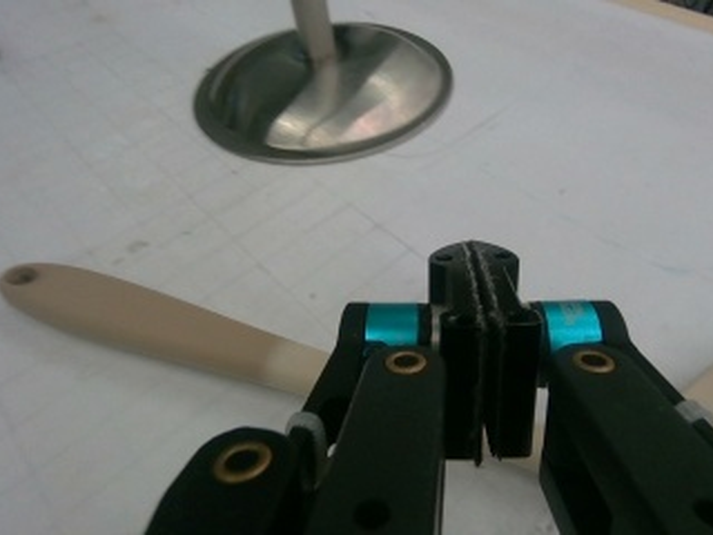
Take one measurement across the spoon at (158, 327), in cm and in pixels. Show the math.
Physical size ≈ 2.2 cm
Edges: (149, 358), (169, 296)
Size in the image = √((169 − 149)² + (358 − 296)²) = 65 px
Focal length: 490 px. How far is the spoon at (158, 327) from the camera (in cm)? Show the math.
Distance from the camera = focal length × physical size ÷ size in the image = 490 × 2.2 ÷ 65 = 16.6 cm
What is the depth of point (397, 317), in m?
0.083
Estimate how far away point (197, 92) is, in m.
0.279
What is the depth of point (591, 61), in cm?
29.0
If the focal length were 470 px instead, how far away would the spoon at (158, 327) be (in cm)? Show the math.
Distance from the camera = focal length × physical size ÷ size in the image = 470 × 2.2 ÷ 65 = 15.9 cm
